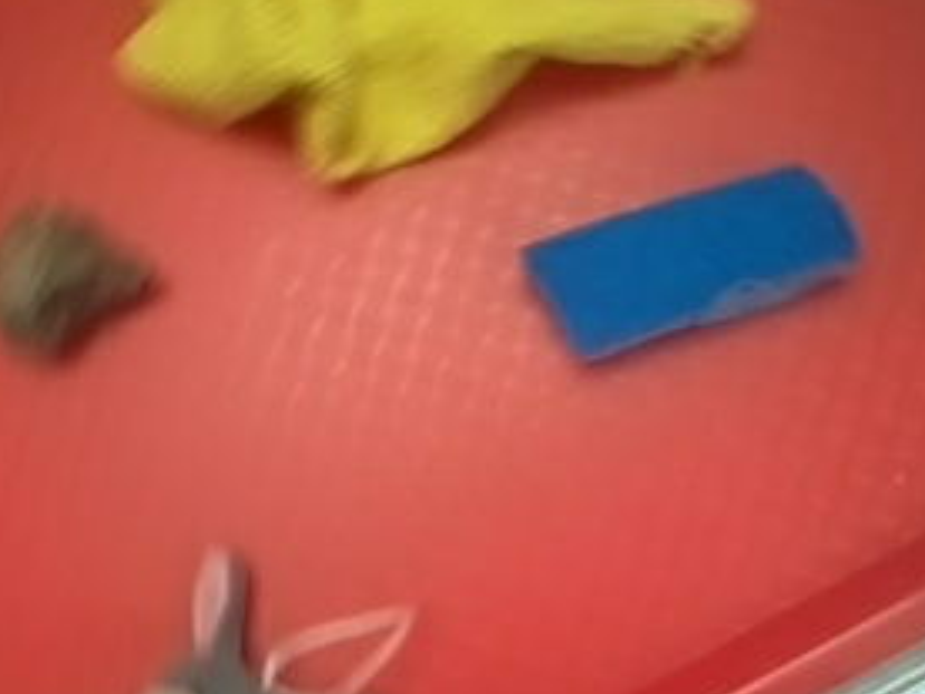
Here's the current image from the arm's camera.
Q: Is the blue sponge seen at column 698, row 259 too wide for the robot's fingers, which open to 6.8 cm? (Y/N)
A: N
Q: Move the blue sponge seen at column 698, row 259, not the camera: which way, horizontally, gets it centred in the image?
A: Left
